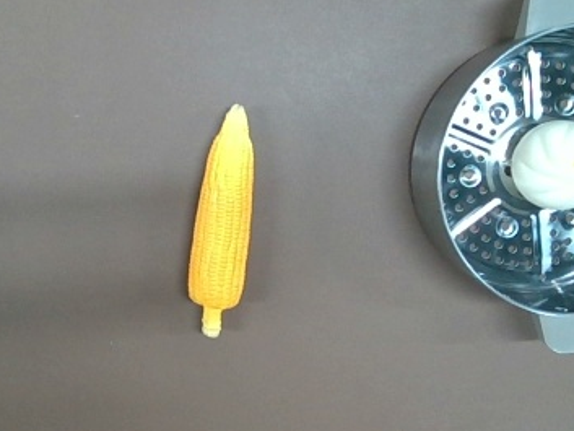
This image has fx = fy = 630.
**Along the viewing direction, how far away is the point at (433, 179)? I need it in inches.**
20.6 inches

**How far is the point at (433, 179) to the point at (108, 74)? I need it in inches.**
11.6 inches

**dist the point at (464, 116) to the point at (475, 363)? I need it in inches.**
9.5 inches

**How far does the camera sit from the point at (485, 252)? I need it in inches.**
24.0 inches

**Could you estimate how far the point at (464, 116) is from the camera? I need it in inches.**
23.0 inches

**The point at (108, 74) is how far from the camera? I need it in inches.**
21.7 inches

